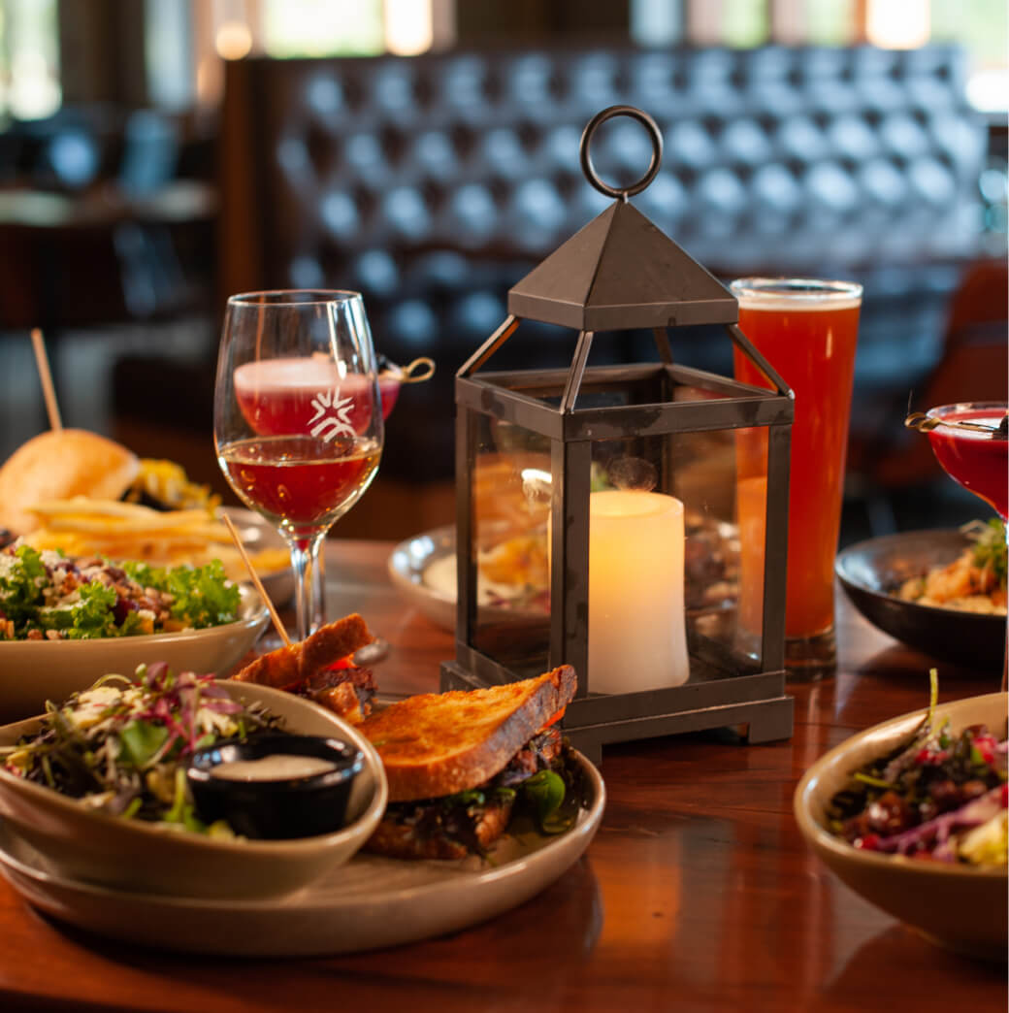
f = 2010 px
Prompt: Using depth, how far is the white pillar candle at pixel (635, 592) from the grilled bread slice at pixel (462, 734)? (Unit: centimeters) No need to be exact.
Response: roughly 17 centimeters

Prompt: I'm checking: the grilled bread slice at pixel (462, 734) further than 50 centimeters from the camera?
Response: Yes

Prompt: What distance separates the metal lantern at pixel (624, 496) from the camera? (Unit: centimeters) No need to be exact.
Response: I'd say 112 centimeters.

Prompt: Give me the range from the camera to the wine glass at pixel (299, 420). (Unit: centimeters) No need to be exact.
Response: Looks like 122 centimeters.

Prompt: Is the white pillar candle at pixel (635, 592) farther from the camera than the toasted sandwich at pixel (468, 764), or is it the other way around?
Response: The white pillar candle lies farther out.

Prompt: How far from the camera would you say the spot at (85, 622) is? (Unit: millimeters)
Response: Roughly 1151 millimeters from the viewpoint.

